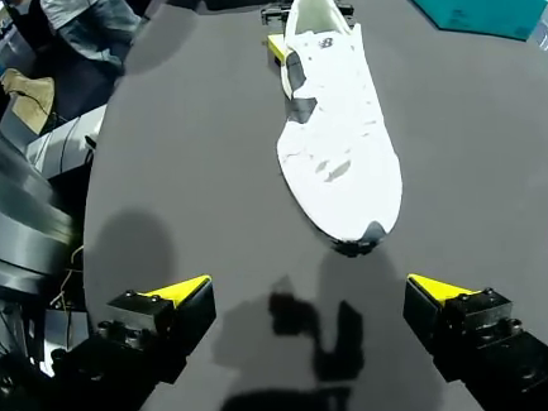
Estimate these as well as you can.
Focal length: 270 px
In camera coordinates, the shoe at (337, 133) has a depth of 21.5 cm.
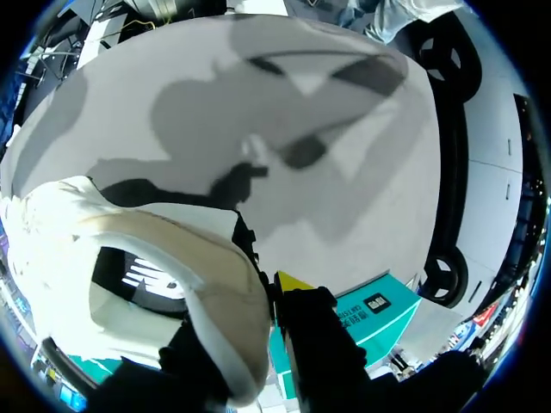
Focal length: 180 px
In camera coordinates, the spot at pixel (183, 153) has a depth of 23.5 cm.
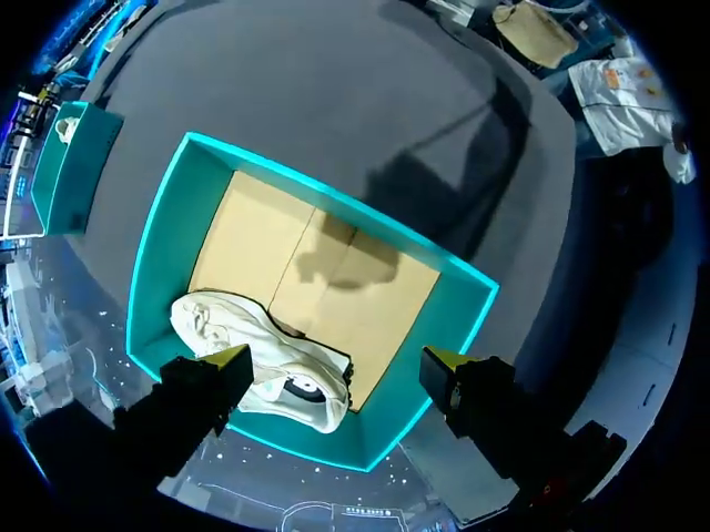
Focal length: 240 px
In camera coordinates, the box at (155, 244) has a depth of 20.9 cm.
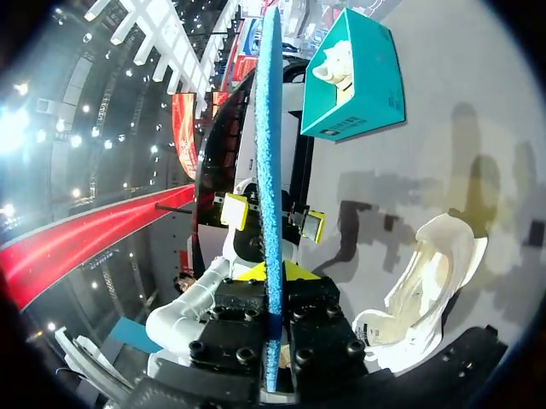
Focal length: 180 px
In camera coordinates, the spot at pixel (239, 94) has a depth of 239.7 cm.
